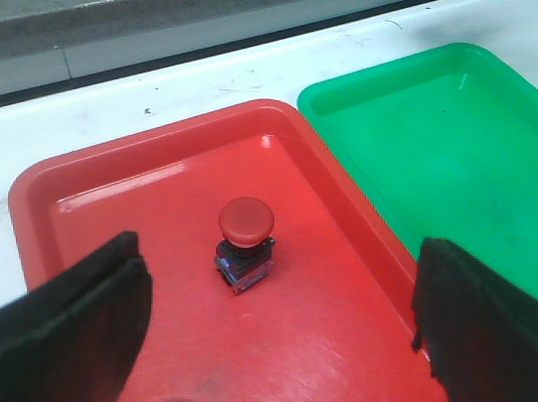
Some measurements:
Question: Is the green tray seen at 459,152 closer to the camera or farther from it than the red button seen at 245,219?
Options: farther | closer
Answer: farther

Question: To bring the red button seen at 245,219 to the green tray seen at 459,152, should the robot move it toward the left or the right side of the image?
Options: left | right
Answer: right

Question: In this image, would the green tray seen at 459,152 be right or left of the red tray seen at 311,342?
Options: right | left
Answer: right

Question: Is the red button seen at 245,219 over 8 centimetres across?
Options: Yes | No
Answer: No

Question: Using the red tray seen at 311,342 as the origin, is the green tray seen at 459,152 up or down along the image's vertical axis?
Options: down | up
Answer: up

Question: For moving the red button seen at 245,219 to the green tray seen at 459,152, state the direction in the image: up or down.
Options: down | up
Answer: up

